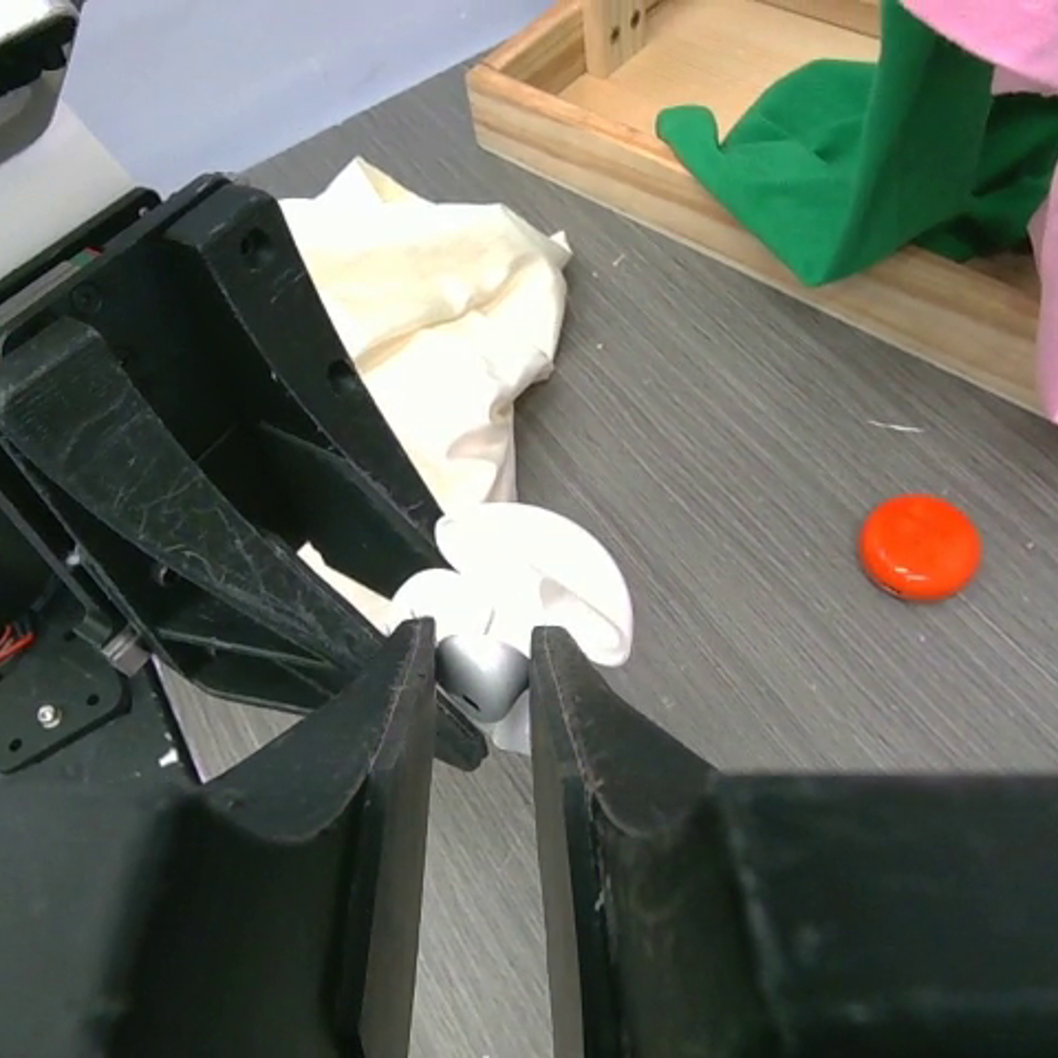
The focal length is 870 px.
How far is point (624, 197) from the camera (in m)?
0.52
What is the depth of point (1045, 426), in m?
0.42
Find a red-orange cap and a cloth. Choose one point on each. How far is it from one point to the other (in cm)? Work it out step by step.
Red-orange cap: at (920, 549), depth ≈ 37.4 cm
Cloth: at (895, 181), depth ≈ 35.5 cm
Difference in the image plane ≈ 15.3 cm
Depth difference = 37.4 - 35.5 = 1.9 cm
Straight-line distance = sqrt(difference in the image plane^2 + depth difference^2) = sqrt(15.3^2 + 1.9^2) = 15.4 cm
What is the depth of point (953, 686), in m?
0.36
